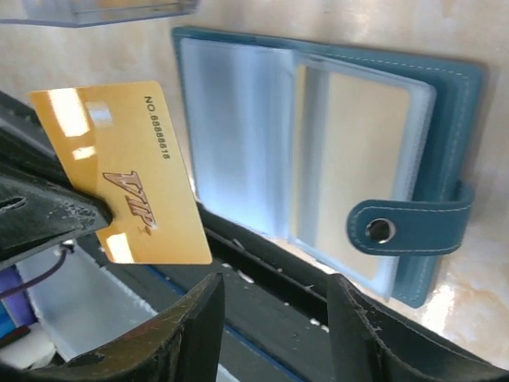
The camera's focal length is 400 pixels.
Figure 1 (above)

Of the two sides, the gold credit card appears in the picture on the left.
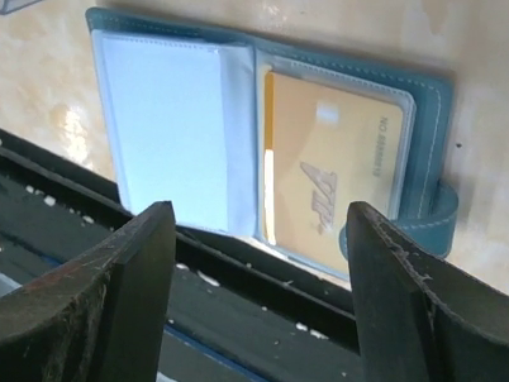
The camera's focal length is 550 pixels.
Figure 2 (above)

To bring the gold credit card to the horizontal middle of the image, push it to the left.
